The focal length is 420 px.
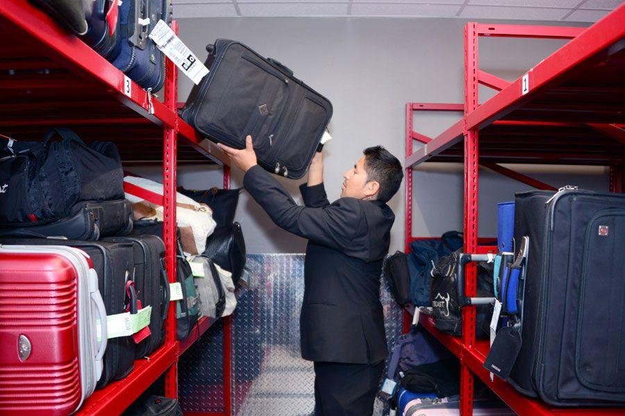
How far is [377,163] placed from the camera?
2279 mm

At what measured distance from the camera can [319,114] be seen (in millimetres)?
2209

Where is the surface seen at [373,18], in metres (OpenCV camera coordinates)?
(0.47, -1.48, 3.25)

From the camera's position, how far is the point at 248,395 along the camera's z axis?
3100mm

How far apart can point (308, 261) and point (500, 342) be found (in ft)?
3.74

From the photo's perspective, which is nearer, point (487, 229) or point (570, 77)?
point (570, 77)

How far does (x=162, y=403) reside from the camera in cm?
160

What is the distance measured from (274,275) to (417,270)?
1049 mm

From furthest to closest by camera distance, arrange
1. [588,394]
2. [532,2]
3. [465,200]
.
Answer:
[532,2]
[465,200]
[588,394]

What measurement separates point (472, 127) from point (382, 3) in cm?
171

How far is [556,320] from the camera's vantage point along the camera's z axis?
3.75 feet

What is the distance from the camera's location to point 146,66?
4.50 ft

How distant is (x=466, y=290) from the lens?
1821 millimetres

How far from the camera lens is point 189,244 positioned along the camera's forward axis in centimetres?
207

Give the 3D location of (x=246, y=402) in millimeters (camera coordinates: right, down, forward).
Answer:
(-489, 1451, 3096)

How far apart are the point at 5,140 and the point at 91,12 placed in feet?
1.76

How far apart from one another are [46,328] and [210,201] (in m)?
1.94

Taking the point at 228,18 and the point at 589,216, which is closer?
the point at 589,216

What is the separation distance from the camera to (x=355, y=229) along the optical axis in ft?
6.71

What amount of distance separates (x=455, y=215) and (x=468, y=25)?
1.77 metres

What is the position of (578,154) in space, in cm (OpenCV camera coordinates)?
(176, -35, 276)

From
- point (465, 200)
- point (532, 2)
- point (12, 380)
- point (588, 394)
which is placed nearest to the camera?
point (12, 380)

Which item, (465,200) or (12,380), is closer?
(12,380)
